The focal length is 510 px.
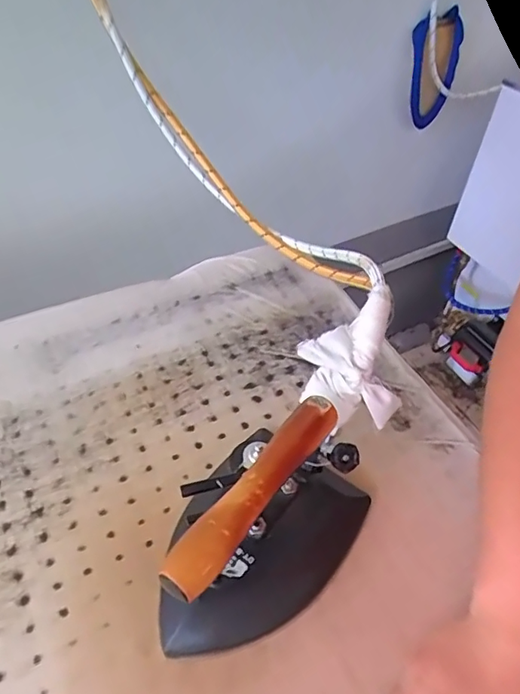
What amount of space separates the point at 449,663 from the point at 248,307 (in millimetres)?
406

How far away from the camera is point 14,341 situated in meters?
0.554

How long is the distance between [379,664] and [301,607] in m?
0.067

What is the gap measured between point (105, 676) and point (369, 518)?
9.33 inches

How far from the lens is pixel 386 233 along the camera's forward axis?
1329mm

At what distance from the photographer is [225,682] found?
36.3cm

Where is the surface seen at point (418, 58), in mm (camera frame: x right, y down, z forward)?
(312, -565, 1016)

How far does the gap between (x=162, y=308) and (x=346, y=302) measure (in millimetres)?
222

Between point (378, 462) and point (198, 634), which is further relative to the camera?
point (378, 462)

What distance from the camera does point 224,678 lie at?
1.196 ft

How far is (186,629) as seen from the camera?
377mm

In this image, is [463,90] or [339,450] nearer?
[339,450]

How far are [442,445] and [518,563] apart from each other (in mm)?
160

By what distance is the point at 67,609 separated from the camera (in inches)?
15.49

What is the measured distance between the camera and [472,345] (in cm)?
136.4

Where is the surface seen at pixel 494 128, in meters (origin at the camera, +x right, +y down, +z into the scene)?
(0.494, -0.460, 1.087)

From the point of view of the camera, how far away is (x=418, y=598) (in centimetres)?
40.5

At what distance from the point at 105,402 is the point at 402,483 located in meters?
0.301

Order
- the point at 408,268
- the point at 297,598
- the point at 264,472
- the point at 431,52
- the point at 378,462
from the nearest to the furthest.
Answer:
the point at 264,472 < the point at 297,598 < the point at 378,462 < the point at 431,52 < the point at 408,268

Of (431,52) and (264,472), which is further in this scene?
(431,52)

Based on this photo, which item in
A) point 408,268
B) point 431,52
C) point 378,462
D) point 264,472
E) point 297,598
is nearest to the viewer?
point 264,472

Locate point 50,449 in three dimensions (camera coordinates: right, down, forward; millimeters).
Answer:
(-197, 97, 483)

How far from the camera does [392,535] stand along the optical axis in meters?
0.438
